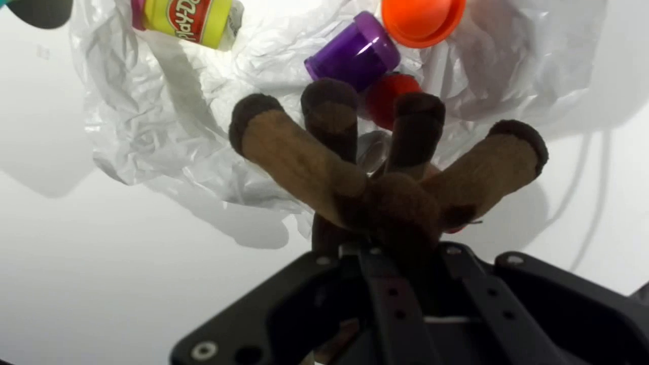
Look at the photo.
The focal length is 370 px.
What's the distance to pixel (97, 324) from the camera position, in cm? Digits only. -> 47.6
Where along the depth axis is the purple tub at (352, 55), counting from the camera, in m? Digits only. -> 0.253
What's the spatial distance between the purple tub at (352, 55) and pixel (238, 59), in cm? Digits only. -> 9.1
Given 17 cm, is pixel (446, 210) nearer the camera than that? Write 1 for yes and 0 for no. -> 1
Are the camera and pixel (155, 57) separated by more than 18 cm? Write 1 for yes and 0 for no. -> 1
